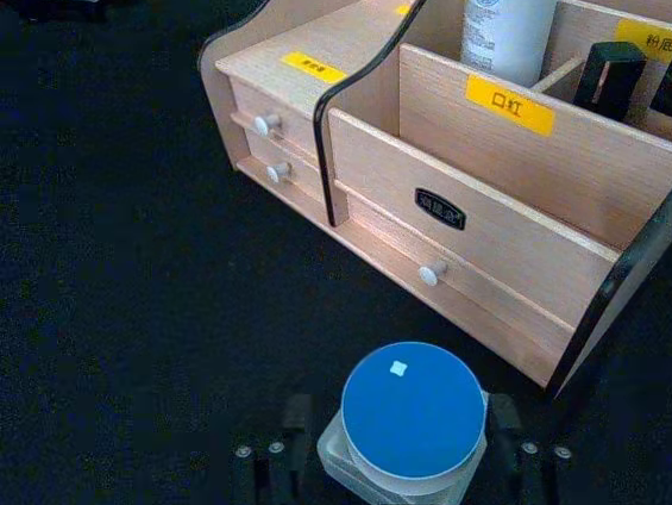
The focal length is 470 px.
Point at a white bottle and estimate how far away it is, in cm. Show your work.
Pixel: (508, 7)
Endpoints: (466, 21), (549, 31)
Apparent span = sqrt((549 - 466)^2 + (31 - 21)^2) = 84 px
True span: about 4.3 cm
Distance = focal length * true span / apparent span = 470 * 4.3 / 84 = 24.1 cm
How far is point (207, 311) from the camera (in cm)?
27.7
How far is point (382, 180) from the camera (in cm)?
24.6
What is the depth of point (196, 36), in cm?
53.0
